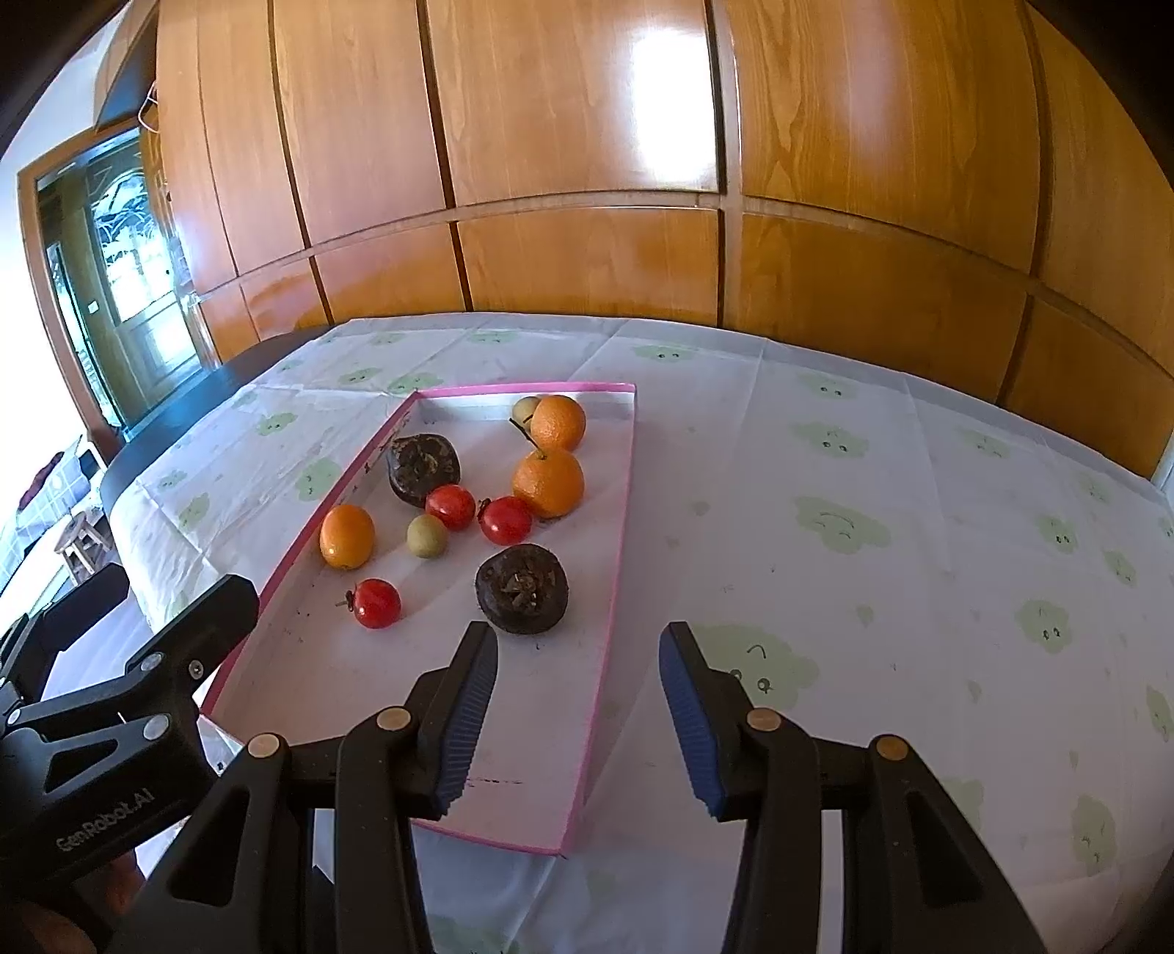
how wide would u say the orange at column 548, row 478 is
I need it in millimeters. roughly 40 mm
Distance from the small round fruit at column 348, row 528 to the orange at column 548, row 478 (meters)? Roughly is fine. roughly 0.12 m
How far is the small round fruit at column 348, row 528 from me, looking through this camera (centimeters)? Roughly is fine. roughly 24 cm
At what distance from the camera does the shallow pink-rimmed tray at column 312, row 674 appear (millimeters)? roughly 196 mm
